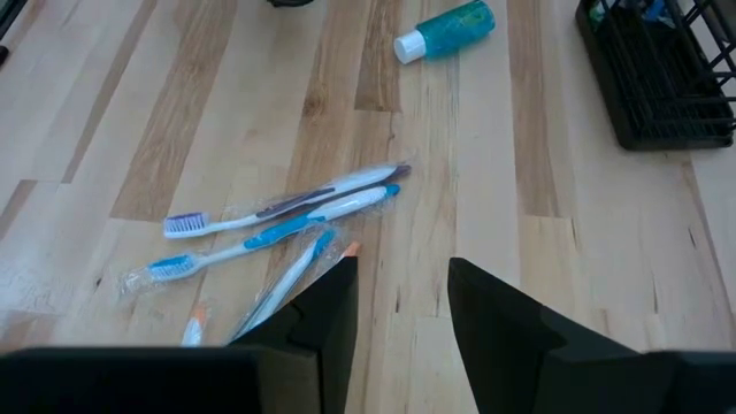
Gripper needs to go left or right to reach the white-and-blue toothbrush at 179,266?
Left

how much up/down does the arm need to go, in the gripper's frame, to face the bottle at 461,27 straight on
Up by 9.0 centimetres

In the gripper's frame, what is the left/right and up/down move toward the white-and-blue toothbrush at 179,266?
Left by 13.9 centimetres; down by 7.1 centimetres

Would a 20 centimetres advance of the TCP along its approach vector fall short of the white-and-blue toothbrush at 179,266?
No

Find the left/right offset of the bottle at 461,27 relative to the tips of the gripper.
Right by 7.1 centimetres

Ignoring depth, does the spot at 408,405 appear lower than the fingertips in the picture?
Yes

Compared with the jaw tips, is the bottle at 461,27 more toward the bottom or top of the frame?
Top

